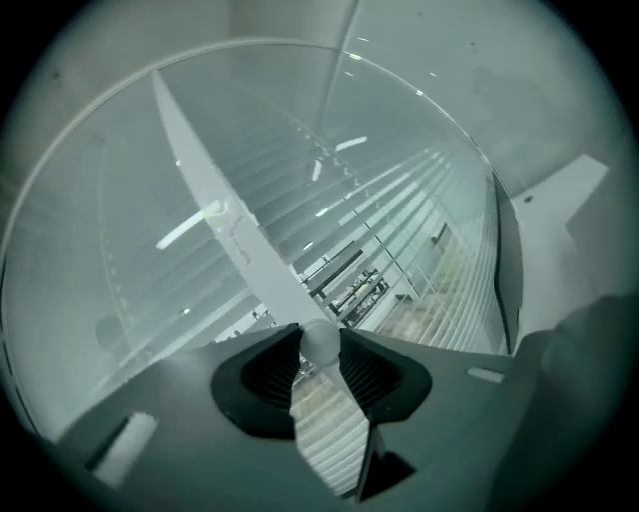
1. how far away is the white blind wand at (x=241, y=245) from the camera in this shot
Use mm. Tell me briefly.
Depth: 118 mm.
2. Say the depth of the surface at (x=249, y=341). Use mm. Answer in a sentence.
The camera is 68 mm from the surface at (x=249, y=341).
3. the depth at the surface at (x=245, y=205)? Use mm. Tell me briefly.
Maybe 158 mm.
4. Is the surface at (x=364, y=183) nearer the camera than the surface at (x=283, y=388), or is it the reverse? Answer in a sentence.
That's the surface at (x=283, y=388).
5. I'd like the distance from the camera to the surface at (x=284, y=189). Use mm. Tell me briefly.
175 mm from the camera.
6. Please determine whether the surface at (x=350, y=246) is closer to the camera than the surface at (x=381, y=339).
No
